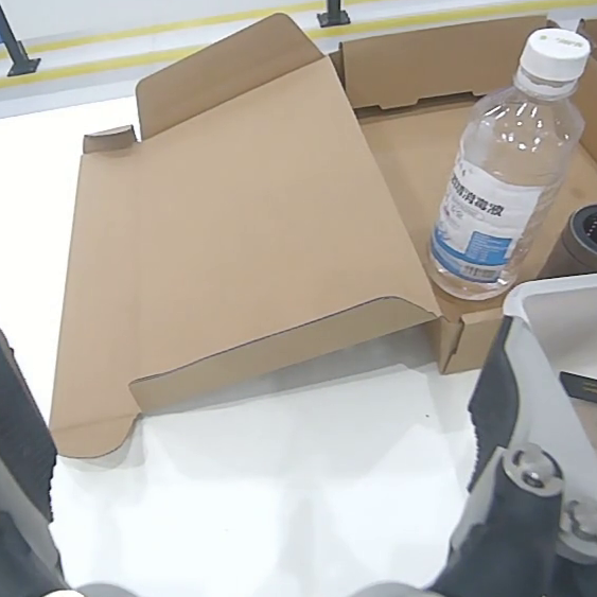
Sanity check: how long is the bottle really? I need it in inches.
About 7.2 inches
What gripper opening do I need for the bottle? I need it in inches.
About 2.5 inches
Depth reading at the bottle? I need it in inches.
About 11.4 inches
